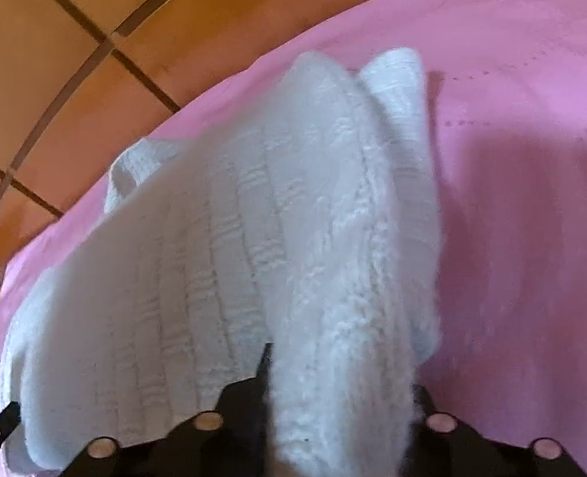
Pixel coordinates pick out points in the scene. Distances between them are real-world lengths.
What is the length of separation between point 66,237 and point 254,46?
0.415 metres

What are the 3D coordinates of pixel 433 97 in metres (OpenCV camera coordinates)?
(0.086, -0.090, 0.202)

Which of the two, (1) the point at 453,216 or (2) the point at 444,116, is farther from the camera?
(2) the point at 444,116

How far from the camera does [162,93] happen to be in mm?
516

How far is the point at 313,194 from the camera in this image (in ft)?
0.455

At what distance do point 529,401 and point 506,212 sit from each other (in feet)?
0.259

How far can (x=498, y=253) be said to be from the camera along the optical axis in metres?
0.126

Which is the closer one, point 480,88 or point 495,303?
point 495,303

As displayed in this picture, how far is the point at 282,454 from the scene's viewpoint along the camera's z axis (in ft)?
0.245

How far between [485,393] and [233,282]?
106 millimetres

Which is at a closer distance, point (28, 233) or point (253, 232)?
point (253, 232)

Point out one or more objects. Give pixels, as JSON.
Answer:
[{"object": "sweater", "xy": [204, 257]}]

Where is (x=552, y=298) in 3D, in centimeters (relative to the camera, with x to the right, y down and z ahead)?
(9.3, 2.0, 10.4)

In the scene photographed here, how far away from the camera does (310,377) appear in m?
0.086

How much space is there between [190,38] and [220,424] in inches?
20.63

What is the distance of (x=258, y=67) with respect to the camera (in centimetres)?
42.0

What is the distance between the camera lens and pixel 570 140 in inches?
5.16

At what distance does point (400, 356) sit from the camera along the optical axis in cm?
8.4
